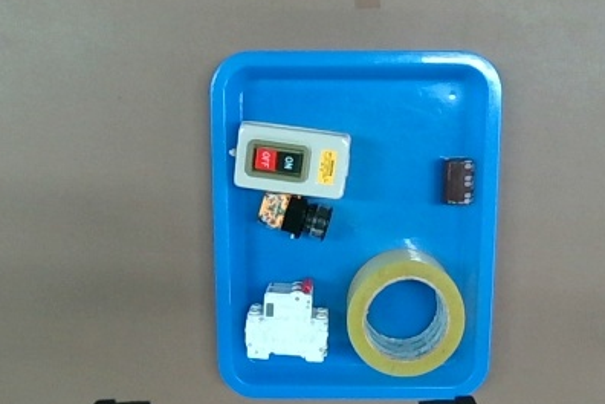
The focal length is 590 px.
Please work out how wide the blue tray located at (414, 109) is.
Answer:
10.4 in
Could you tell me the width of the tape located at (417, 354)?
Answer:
4.2 in
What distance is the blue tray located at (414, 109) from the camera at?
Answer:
22.2 in
